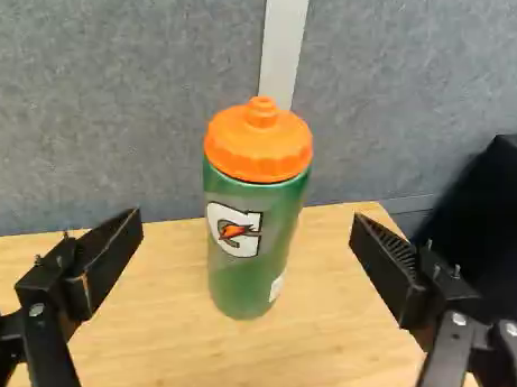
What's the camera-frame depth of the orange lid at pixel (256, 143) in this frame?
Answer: Close to 15.7 centimeters.
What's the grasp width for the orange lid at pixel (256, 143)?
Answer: Somewhere near 6.7 centimeters.
